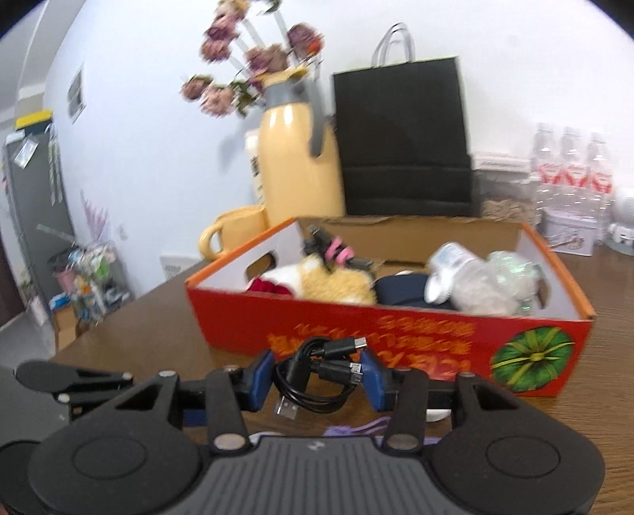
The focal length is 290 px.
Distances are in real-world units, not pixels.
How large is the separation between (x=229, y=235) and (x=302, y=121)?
230 mm

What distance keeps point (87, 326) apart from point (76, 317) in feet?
0.562

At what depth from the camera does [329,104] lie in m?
0.566

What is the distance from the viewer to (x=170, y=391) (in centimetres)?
7.5

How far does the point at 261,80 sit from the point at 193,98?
257 mm

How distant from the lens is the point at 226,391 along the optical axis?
0.079 meters

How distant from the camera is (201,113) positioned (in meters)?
0.775

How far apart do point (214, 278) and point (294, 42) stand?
17.24 inches

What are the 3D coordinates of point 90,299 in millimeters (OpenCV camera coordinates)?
(-1408, 84, 1425)

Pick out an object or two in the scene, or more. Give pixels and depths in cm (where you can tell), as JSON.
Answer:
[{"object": "red box", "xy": [388, 329], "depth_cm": 18.3}, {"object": "black USB cable", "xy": [317, 372]}]

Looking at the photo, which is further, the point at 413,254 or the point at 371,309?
the point at 413,254

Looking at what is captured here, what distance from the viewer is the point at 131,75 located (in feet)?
2.740

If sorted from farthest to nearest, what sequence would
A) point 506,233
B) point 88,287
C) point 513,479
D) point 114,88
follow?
1. point 88,287
2. point 114,88
3. point 506,233
4. point 513,479

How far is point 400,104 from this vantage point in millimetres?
440

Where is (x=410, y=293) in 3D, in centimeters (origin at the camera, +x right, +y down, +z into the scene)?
(8.5, 0.7, 26.3)

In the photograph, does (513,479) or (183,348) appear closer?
(513,479)

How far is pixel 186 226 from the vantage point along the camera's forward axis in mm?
1046

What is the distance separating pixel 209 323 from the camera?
26.2cm
